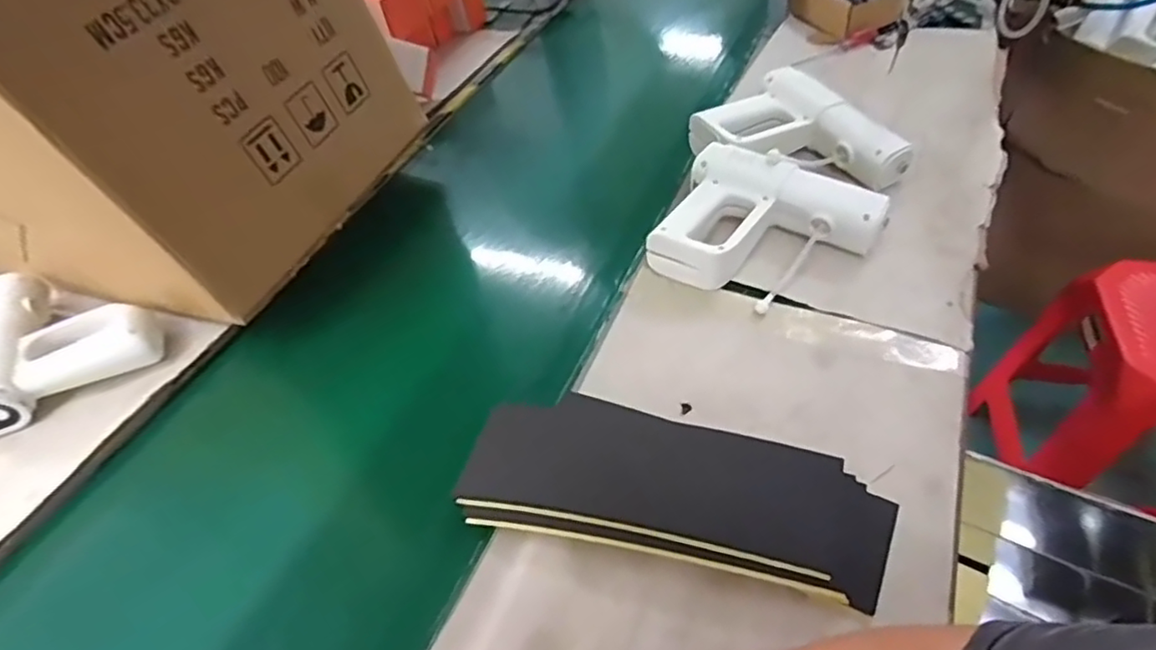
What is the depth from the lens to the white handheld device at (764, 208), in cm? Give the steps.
Edge pixels: (654, 228), (883, 228)
Actual span across the line of sight ≈ 24.1 cm
Apparent span = 883 - 654 = 229 px
Focal length ≈ 610 px
Depth = focal length · actual span / apparent span = 610 · 24.1 / 229 = 64.2 cm
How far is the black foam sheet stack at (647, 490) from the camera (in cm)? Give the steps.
Edge pixels: (472, 447), (892, 543)
Actual span across the line of sight ≈ 33.8 cm
Apparent span = √((892 - 472)² + (543 - 447)²) = 431 px
Depth = focal length · actual span / apparent span = 610 · 33.8 / 431 = 47.8 cm
